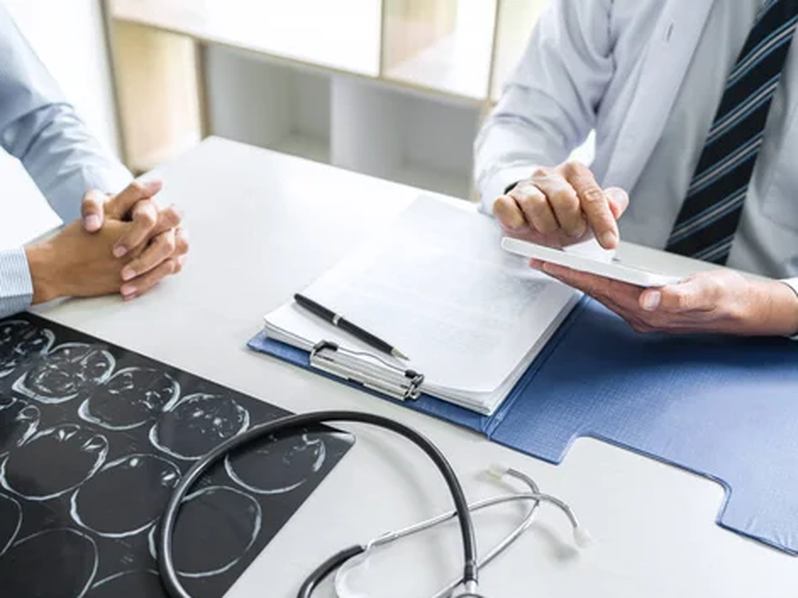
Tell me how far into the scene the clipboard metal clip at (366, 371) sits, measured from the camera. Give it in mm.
1151mm

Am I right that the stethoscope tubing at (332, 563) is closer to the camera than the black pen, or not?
Yep

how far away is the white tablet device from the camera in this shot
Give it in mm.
1122mm

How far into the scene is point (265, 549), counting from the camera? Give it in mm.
993mm

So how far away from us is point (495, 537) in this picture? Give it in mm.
1011mm

